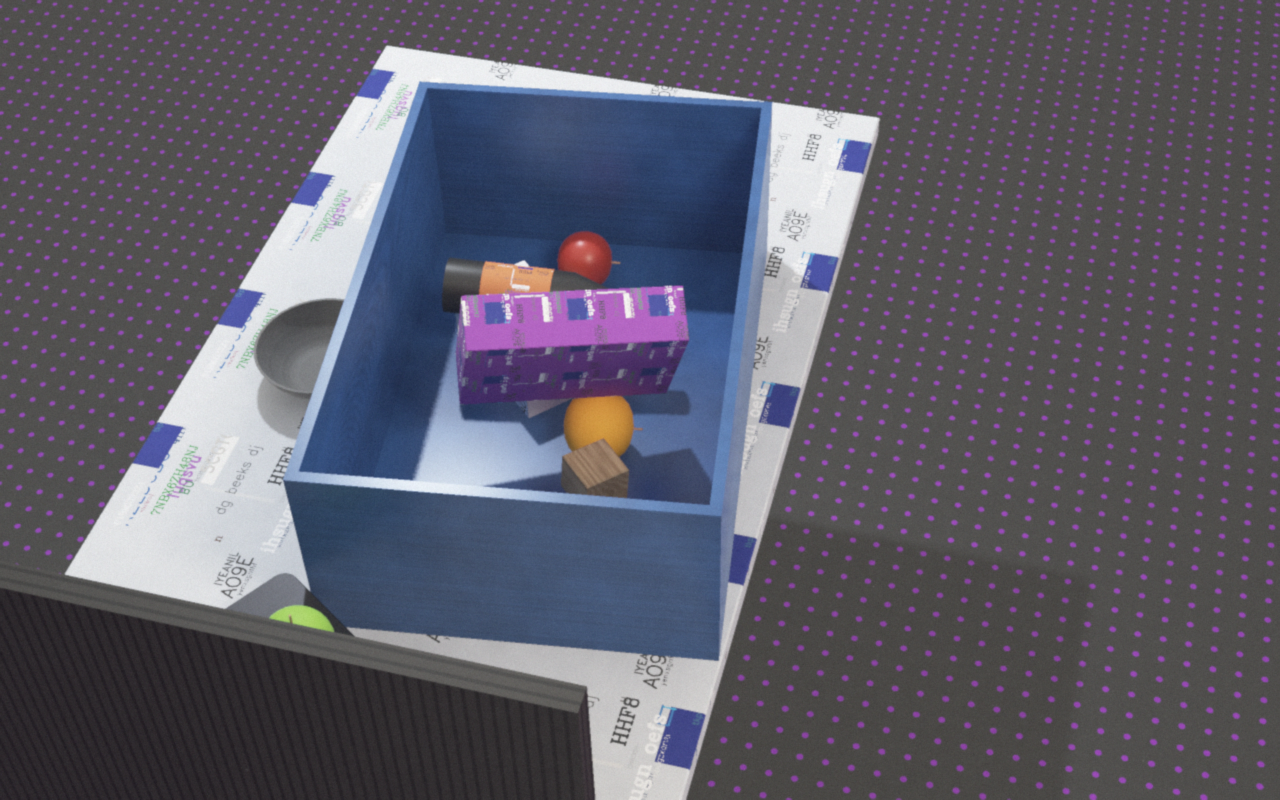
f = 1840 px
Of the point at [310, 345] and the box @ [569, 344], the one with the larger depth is the point at [310, 345].
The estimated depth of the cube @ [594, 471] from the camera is 1.81 meters.
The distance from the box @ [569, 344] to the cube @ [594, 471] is 0.13 meters.
